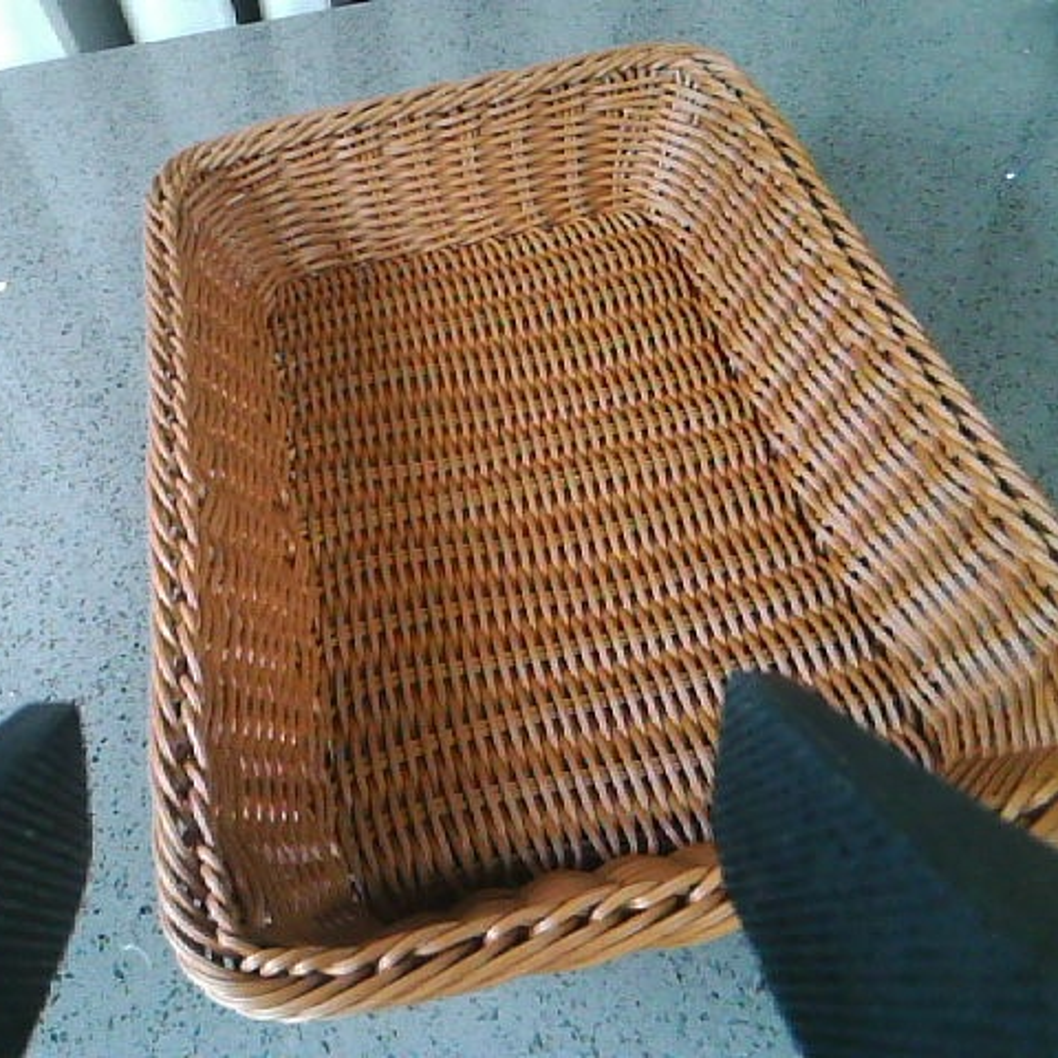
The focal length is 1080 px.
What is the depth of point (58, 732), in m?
0.10
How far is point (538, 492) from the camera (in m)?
0.37
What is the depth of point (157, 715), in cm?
27.6
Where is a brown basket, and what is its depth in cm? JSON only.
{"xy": [556, 419], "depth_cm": 39.3}
